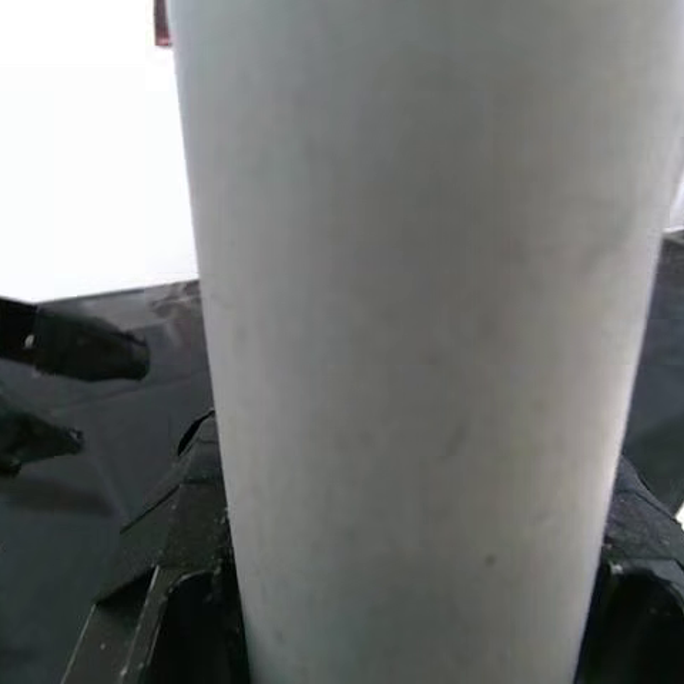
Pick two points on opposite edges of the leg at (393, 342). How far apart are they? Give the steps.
Real size: about 3.9 cm
Edge pixels: (207, 342), (641, 342)
Apparent size = 641 - 207 = 434 px
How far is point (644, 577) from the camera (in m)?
0.061
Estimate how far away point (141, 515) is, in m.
0.071
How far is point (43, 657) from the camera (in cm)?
23.1
